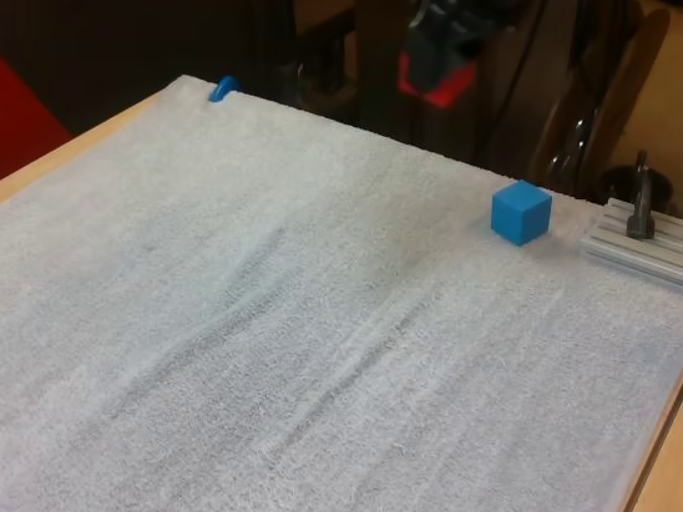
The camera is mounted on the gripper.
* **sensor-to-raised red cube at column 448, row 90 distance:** 51.7 centimetres.
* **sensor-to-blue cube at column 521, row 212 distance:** 68.7 centimetres.
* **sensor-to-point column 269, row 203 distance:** 80.7 centimetres.
